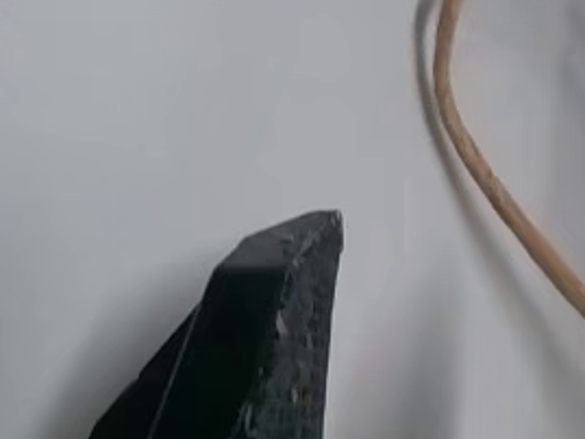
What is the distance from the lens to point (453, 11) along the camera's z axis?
156 mm

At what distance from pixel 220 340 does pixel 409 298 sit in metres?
0.060

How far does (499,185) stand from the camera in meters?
0.147

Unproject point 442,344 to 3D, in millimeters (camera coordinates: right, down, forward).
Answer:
(24, 19, 135)

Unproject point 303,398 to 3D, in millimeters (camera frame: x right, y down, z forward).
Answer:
(1, 18, 88)

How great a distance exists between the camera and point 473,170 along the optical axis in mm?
146

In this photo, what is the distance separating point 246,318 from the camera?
0.079 m

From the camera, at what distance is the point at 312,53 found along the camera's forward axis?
13.2 centimetres

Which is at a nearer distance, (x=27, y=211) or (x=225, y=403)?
(x=225, y=403)

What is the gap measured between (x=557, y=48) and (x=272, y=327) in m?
0.124

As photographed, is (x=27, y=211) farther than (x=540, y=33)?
No

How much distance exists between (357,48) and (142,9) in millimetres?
38

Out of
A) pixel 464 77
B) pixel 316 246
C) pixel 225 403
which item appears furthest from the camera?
pixel 464 77

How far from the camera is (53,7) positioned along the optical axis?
107 mm

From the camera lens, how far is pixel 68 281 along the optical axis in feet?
0.331

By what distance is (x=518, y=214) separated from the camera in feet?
0.485

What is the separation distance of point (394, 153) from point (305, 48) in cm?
2.2

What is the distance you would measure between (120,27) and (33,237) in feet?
0.100

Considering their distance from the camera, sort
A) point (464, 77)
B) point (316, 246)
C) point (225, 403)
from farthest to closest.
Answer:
point (464, 77), point (316, 246), point (225, 403)

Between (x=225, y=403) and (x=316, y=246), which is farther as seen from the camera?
(x=316, y=246)

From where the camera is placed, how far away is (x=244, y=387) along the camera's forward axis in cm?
7.0

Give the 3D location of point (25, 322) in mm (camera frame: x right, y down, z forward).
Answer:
(-28, 11, 97)
